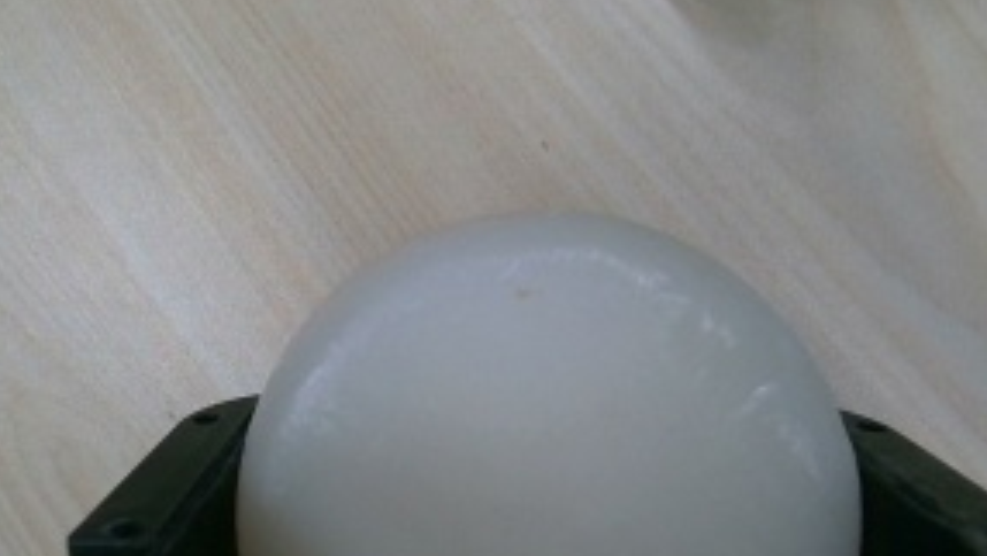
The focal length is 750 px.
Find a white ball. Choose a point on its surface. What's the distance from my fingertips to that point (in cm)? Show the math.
Where the fingertips would meet: pixel (510, 430), depth ≈ 11.2 cm
White ball: pixel (550, 481), depth ≈ 7.2 cm
Ahead = object depth - fingertip depth = 7.2 - 11.2 = -4.0 cm
Right of the fingertips ≈ 0.1 cm
Down from the fingertips ≈ 0.3 cm
Total distance = sqrt(ahead^2 + right^2 + down^2) = sqrt((-4.0)^2 + 0.1^2 + 0.3^2) = 4.0 cm
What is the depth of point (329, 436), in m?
0.074
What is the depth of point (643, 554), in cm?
7.2
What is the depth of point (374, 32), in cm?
14.9
